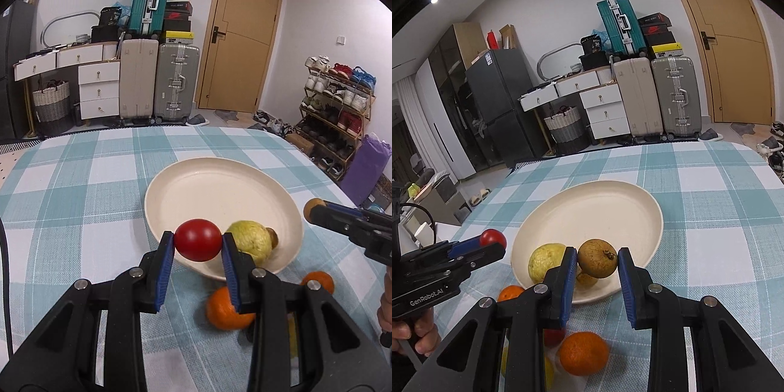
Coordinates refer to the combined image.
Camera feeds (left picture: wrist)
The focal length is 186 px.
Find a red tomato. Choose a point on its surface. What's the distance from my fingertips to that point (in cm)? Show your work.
Where the fingertips would meet: pixel (197, 237), depth ~ 13.1 cm
Red tomato: pixel (198, 240), depth ~ 11.5 cm
Forward = object depth - fingertip depth = 11.5 - 13.1 = -1.6 cm
Right of the fingertips ~ 0.1 cm
Down from the fingertips ~ -0.2 cm
Straight-line distance = sqrt(forward**2 + right**2 + down**2) = sqrt((-1.6)**2 + 0.1**2 + (-0.2)**2) = 1.6 cm
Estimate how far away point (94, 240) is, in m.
0.20
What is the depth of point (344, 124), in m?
1.25
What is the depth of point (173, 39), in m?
1.29
